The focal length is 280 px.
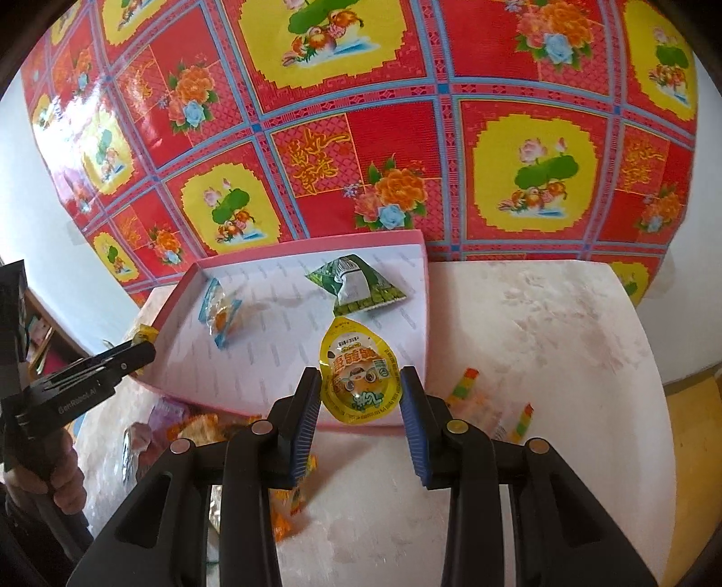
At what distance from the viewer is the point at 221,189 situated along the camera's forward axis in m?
0.23

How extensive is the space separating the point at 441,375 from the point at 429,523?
9.8cm

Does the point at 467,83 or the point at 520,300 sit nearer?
the point at 467,83

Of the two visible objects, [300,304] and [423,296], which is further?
[300,304]

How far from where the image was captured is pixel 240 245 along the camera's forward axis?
287 mm

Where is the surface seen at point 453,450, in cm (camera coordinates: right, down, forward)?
(2.7, 4.3, 7.0)

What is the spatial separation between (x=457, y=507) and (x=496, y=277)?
211 millimetres

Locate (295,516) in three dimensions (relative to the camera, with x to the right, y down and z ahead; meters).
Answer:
(-0.040, 0.132, 0.130)

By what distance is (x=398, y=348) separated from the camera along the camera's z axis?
0.20 m

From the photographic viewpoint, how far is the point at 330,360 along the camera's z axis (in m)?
0.12

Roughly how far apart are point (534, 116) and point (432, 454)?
8.62 inches

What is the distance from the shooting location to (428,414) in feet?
0.27

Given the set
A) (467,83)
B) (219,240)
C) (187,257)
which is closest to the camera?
(467,83)

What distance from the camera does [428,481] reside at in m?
0.06

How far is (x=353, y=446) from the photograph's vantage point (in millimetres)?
158

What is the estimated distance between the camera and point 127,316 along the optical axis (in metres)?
0.51

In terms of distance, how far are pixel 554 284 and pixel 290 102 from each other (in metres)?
0.26

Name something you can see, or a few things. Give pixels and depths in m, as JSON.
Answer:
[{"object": "rainbow-edged packet", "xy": [496, 406], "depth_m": 0.136}, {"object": "yellow jelly cup", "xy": [359, 378], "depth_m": 0.112}, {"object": "sweet bag", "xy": [220, 316], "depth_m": 0.243}]
